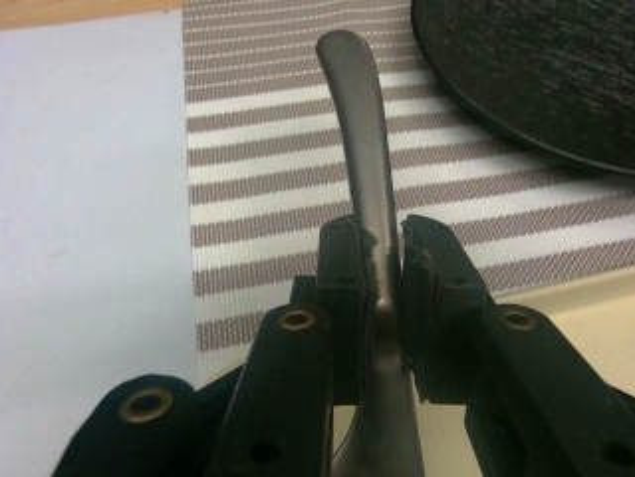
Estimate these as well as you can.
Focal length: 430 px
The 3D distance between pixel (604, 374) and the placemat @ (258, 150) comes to one hundred seventy-two millimetres.
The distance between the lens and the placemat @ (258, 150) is two hundred twelve millimetres.
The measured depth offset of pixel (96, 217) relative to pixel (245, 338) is thirty-two millimetres.
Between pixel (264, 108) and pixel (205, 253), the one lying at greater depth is pixel (264, 108).
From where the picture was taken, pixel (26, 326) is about one hundred seventy-one millimetres away.
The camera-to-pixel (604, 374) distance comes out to one hundred forty-seven millimetres.
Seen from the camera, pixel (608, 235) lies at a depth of one hundred seventy-nine millimetres.
